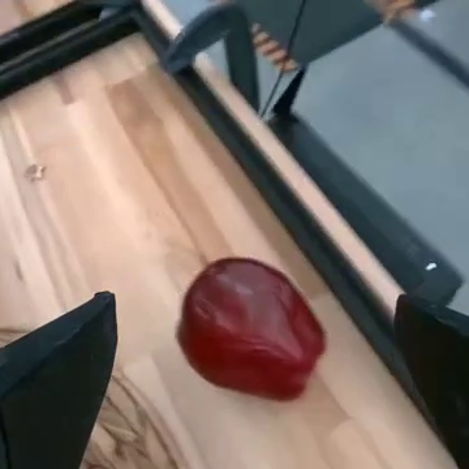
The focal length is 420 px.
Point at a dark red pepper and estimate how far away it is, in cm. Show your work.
Position in the image: (252, 327)
Opposite edges: (185, 296), (317, 362)
Span in pixels = √((317 − 185)² + (362 − 296)²) = 148 px
Physical span ≈ 8.2 cm
Distance from the camera = focal length × physical span / span in pixels = 420 × 8.2 / 148 = 23.3 cm
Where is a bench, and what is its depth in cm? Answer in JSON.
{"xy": [72, 196], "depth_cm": 37.5}
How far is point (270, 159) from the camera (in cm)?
34.8
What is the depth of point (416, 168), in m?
1.310
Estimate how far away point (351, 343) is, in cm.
28.4
